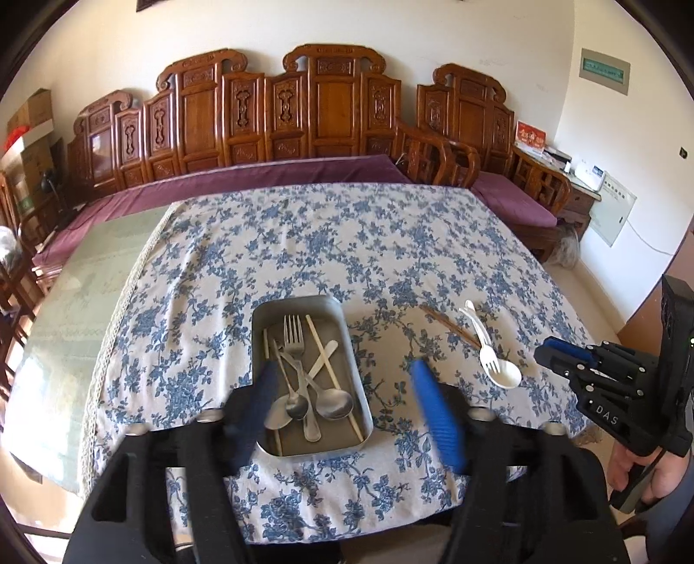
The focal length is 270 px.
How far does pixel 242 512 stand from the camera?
0.684 ft

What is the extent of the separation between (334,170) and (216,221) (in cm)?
69.2

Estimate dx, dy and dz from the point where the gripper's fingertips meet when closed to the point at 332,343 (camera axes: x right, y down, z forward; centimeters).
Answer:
(-2.0, 3.3, 23.7)

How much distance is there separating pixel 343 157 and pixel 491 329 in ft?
3.798

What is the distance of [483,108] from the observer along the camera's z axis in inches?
45.39

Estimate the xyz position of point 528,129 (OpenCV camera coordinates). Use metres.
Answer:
(1.225, -1.113, 1.216)

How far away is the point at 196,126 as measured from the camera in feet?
3.318

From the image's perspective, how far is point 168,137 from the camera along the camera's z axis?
1000 millimetres

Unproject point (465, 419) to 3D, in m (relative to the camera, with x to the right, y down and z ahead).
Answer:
(0.037, 0.039, 0.071)

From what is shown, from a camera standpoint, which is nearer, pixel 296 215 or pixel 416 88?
pixel 296 215

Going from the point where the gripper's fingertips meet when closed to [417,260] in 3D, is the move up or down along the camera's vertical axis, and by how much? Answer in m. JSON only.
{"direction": "up", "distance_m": 0.106}

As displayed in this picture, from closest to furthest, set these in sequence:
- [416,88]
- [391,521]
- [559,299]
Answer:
[391,521], [559,299], [416,88]

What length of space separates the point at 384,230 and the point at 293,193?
0.951 feet

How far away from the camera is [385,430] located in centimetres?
29.6

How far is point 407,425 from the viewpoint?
301mm

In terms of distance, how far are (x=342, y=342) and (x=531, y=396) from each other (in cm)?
31.5

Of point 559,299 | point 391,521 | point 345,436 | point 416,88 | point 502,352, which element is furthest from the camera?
point 416,88

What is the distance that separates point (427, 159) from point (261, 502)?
1.155 m

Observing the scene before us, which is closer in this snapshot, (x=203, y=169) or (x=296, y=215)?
(x=296, y=215)

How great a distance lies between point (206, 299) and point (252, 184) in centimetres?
76.1

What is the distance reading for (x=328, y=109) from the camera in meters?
1.107

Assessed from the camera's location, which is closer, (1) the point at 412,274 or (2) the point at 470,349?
(2) the point at 470,349

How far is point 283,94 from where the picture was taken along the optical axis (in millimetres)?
1027

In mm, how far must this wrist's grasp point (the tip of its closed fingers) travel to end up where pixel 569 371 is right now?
184

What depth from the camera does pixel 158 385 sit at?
301 millimetres

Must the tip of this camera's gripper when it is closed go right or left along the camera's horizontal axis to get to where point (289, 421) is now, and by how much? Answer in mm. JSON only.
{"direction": "left", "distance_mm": 69}

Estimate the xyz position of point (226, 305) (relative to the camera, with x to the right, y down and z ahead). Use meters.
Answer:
(-0.199, 0.016, 0.411)
